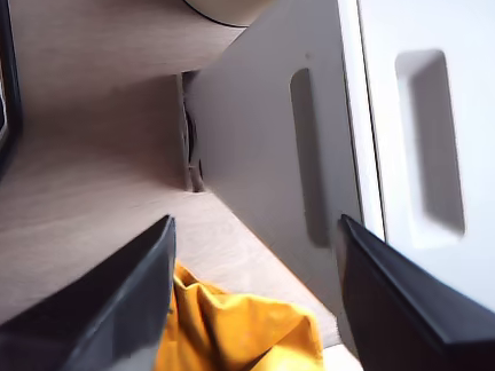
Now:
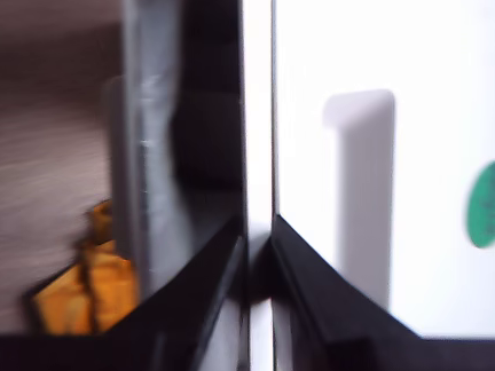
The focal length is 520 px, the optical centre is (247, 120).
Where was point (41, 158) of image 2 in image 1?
[87, 213]
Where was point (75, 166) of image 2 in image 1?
[119, 220]
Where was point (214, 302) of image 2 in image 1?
on the gripper
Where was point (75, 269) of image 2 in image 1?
hidden
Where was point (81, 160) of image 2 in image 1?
[126, 213]
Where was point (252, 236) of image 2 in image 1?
moved
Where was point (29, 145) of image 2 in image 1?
[75, 201]
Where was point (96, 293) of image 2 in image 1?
hidden
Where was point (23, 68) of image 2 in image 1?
[69, 123]
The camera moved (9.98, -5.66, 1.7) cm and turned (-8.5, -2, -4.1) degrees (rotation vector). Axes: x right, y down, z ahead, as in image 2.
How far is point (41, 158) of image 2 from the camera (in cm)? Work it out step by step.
In image 1: (87, 213)
Lens distortion: small
With the camera's turn undone = (87, 213) rotated by (8.5, 2, 4.1) degrees = (105, 124)
Parallax in x = 105 - 41 = 64 px
Pixels from centre = 105 - 247 = -142 px
Depth = (focal length × move right - pixels from centre × move ahead) / parallax = (520 × 9.98 - (-142) × 1.7) / 64 = (5189.6 - (-241.4)) / 64 = 5431 / 64 = 84.9 cm
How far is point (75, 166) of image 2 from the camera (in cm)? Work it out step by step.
In image 1: (119, 220)
Lens distortion: small
With the camera's turn undone = (119, 220) rotated by (8.5, 2, 4.1) degrees = (136, 133)
Parallax in x = 136 - 75 = 61 px
Pixels from centre = 136 - 247 = -111 px
Depth = (focal length × move right - pixels from centre × move ahead) / parallax = (520 × 9.98 - (-111) × 1.7) / 61 = (5189.6 - (-188.7)) / 61 = 5378.3 / 61 = 88.2 cm
